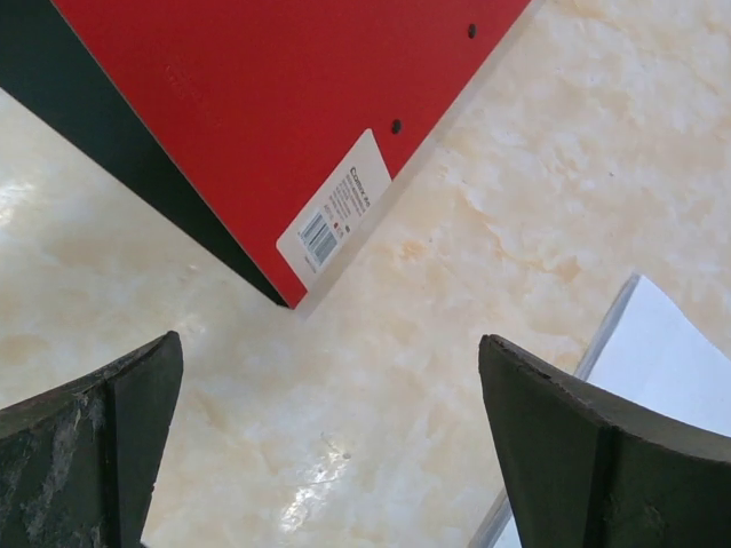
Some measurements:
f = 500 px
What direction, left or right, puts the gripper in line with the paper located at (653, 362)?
Right, judging by the image.
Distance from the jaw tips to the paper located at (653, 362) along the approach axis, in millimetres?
I'd say 86 millimetres.
